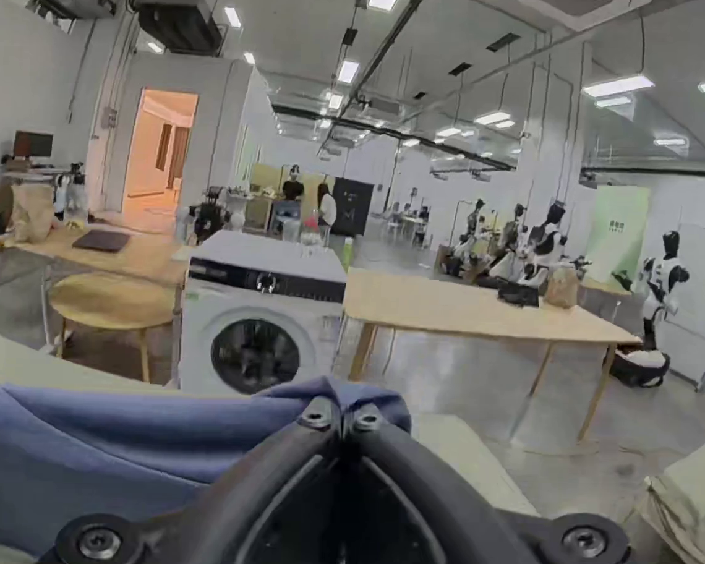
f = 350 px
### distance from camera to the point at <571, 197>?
That's 5.56 meters.

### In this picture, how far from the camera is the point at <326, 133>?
It's about 7.58 meters away.

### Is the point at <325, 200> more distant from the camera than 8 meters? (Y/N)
N

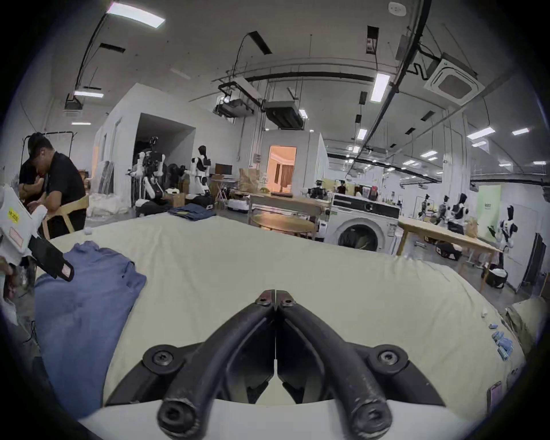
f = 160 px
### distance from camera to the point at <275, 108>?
That's 4.46 meters.

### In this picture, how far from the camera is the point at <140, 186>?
It's about 2.83 meters away.

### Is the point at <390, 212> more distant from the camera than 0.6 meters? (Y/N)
Y

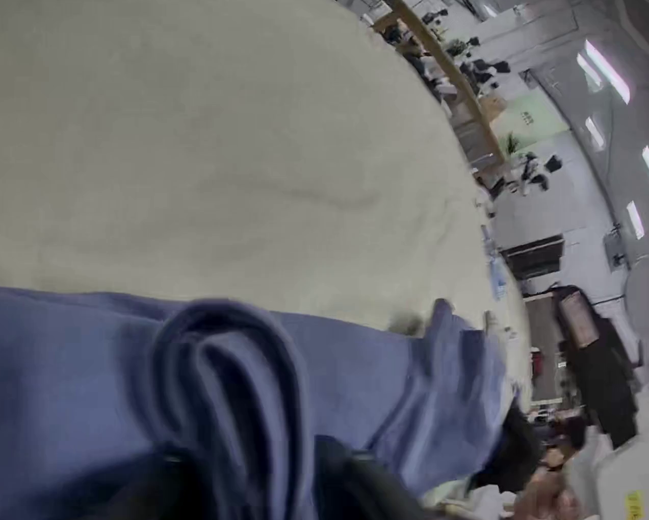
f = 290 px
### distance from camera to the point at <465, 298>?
That's 0.40 meters.

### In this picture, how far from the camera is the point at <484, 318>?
It's about 0.49 meters away.

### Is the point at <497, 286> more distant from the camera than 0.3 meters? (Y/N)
Y

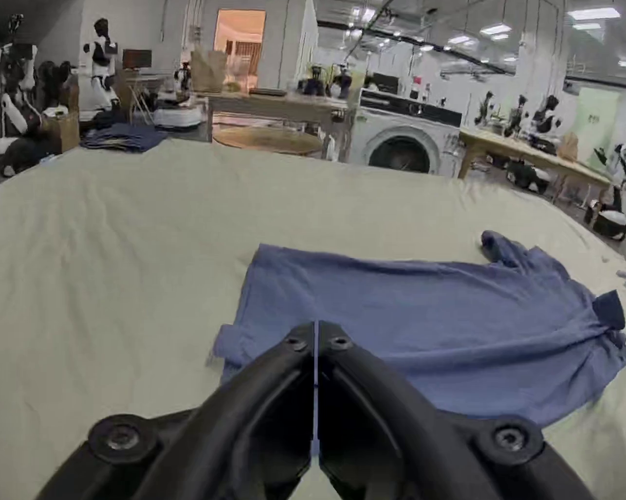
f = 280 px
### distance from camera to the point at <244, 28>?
That's 4.72 meters.

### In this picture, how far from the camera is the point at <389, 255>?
It's about 0.47 meters away.

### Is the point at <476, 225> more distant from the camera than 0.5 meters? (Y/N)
Y

